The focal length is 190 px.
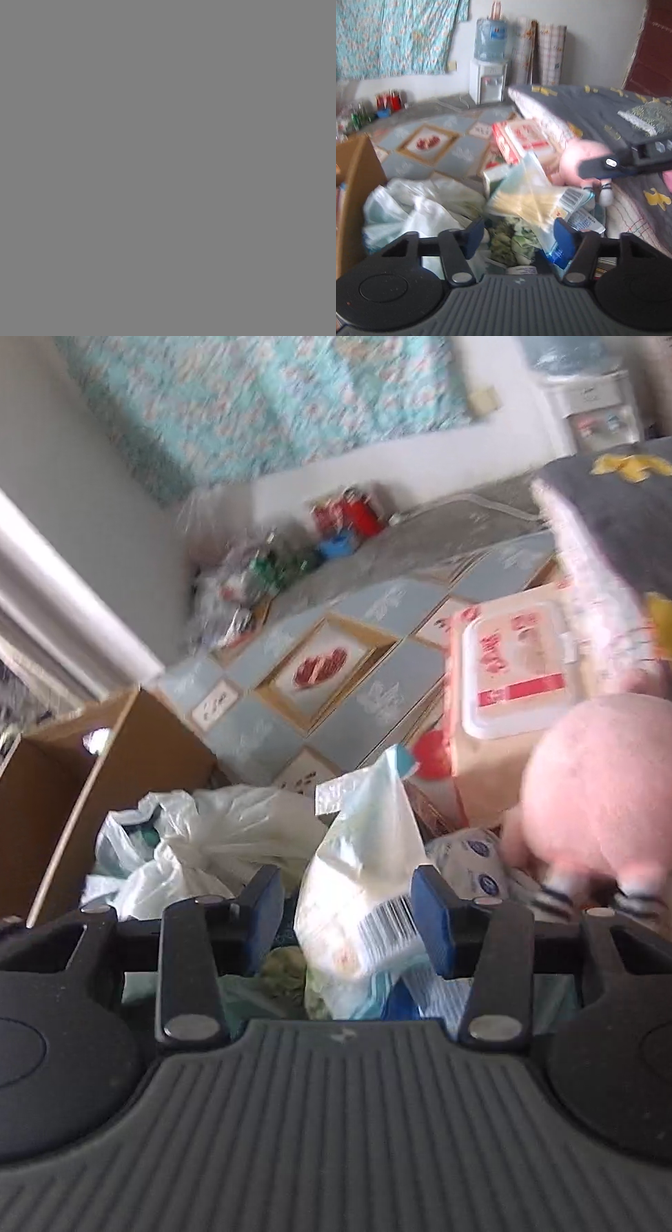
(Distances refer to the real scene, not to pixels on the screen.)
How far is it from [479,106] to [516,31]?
2.506 feet

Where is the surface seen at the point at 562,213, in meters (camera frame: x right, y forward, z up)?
(0.070, 0.221, -0.055)

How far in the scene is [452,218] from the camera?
0.683ft

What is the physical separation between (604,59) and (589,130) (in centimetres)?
222.6

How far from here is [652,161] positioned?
11.5cm

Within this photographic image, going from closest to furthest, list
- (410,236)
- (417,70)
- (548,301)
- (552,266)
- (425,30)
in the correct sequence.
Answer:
(548,301) < (410,236) < (552,266) < (425,30) < (417,70)

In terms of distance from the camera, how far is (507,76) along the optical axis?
5.439 feet

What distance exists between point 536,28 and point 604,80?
1303mm

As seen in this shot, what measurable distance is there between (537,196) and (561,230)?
0.391 ft

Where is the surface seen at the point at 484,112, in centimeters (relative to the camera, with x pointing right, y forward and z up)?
(-6.3, 58.6, 17.4)

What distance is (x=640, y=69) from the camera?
6.491 ft

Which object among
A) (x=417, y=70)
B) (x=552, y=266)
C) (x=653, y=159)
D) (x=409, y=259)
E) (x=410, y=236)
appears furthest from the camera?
(x=417, y=70)

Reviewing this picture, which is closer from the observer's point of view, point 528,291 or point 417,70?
point 528,291

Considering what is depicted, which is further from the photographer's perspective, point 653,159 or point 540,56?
point 540,56

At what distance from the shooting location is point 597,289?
0.156ft

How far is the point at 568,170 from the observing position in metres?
0.31

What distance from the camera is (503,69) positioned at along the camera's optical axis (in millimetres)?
1520

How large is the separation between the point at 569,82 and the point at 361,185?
90.09 inches

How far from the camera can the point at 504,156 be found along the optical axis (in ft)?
1.37

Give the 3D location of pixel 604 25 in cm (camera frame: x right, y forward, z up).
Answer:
(113.3, 159.0, 171.6)

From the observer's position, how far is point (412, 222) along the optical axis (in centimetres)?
18.9

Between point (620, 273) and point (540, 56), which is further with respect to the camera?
point (540, 56)

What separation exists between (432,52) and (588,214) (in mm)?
1731
